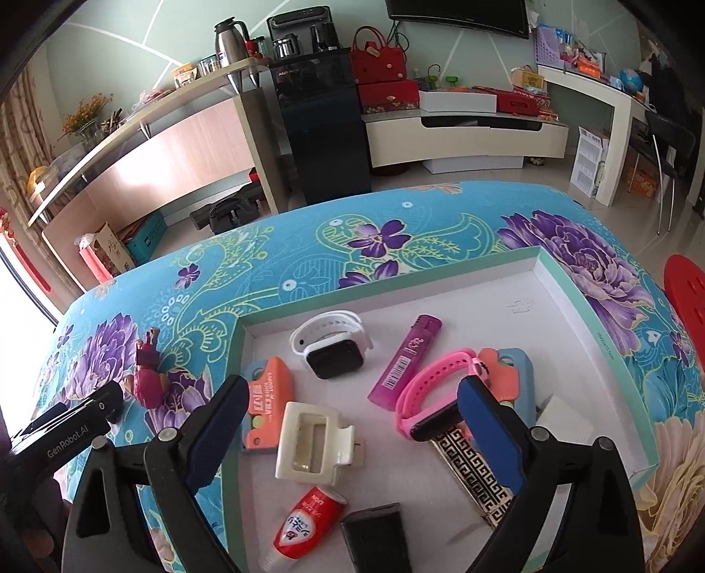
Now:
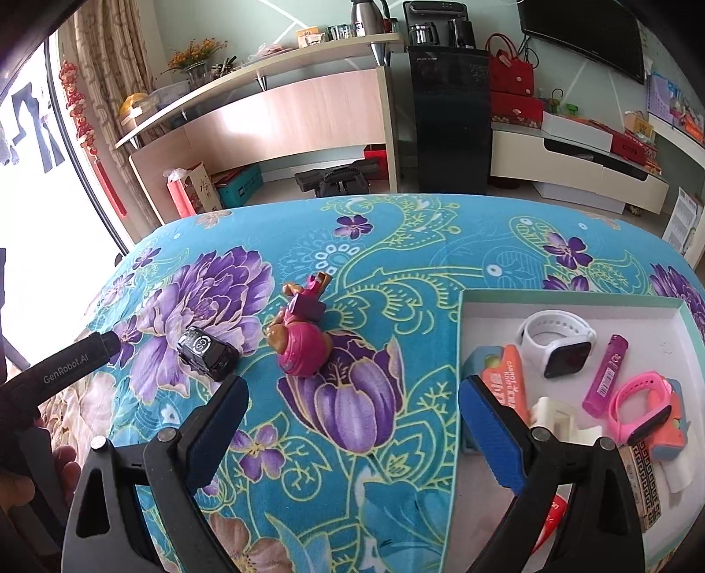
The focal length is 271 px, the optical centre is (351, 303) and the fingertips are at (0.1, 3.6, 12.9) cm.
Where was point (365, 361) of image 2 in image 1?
[190, 389]
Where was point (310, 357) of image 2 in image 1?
[149, 394]
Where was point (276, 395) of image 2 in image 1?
[144, 426]
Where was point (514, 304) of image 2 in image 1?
[294, 316]
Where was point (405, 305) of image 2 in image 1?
[215, 337]
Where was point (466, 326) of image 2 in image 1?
[254, 346]
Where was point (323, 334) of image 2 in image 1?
[161, 374]
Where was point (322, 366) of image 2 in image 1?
[166, 398]
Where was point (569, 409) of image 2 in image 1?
[326, 410]
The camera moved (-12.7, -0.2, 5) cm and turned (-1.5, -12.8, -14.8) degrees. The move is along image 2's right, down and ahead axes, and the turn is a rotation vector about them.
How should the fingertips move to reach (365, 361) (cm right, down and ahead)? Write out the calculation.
Match in image 1: (190, 389)
Lens distortion: too large to triangulate
Depth ≈ 19.6 cm
Right of the camera = (x - centre x) · depth / focal length = (365 - 351) · 19.6 / 271 = 1.0 cm
Down from the camera = (y - centre y) · depth / focal length = (361 - 303) · 19.6 / 271 = 4.2 cm
From the fingertips = (right, down, depth) - fingertips = (1.0, 4.2, 19.6) - (0.1, 3.6, 12.9) = (0.9, 0.6, 6.7) cm
If I closed now, would that point be between the fingertips? no
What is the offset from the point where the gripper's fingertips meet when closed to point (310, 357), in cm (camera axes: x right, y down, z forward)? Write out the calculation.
Match in image 1: (149, 394)
Lens distortion: too large to triangulate
Depth ≈ 17.6 cm
Right of the camera = (x - centre x) · depth / focal length = (310 - 351) · 17.6 / 271 = -2.7 cm
Down from the camera = (y - centre y) · depth / focal length = (357 - 303) · 17.6 / 271 = 3.5 cm
From the fingertips = (right, down, depth) - fingertips = (-2.7, 3.5, 17.6) - (0.1, 3.6, 12.9) = (-2.8, -0.1, 4.7) cm
If I closed now, would that point be between the fingertips? no
